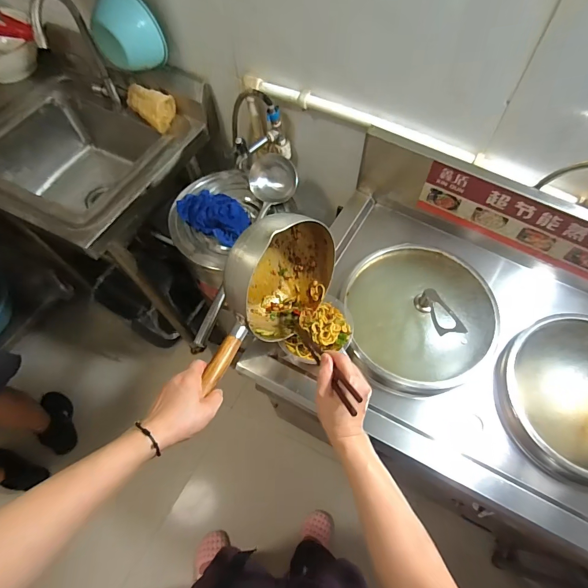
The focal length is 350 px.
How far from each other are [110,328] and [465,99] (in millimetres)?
1269

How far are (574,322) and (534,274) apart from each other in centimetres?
77.3

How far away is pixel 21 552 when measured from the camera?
29.3cm

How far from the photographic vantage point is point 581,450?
543 mm

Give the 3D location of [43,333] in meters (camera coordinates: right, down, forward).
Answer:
(-0.914, 0.159, 1.424)

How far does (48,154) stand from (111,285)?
0.42 m

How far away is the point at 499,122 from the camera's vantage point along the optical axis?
66.9cm

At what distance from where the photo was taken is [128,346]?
4.530ft

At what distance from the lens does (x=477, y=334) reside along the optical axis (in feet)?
2.13

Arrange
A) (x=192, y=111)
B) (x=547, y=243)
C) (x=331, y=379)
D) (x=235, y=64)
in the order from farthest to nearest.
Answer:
(x=192, y=111) > (x=235, y=64) > (x=547, y=243) > (x=331, y=379)

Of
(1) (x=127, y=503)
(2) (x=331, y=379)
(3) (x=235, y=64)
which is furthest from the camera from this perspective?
(1) (x=127, y=503)

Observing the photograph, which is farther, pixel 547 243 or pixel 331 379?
pixel 547 243

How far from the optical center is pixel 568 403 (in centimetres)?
57.4

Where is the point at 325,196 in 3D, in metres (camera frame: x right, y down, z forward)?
(0.096, -0.268, 1.039)

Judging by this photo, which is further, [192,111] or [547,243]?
[192,111]

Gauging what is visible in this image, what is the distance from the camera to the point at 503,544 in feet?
3.31

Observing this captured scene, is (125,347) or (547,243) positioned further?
(125,347)

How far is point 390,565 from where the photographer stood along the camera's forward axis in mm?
326

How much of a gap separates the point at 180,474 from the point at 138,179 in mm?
972

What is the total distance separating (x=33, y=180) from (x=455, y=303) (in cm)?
117.1

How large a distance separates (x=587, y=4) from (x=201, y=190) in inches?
31.43

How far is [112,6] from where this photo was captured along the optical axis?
0.85 m

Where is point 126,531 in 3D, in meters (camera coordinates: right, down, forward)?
(-0.542, 0.781, 1.141)
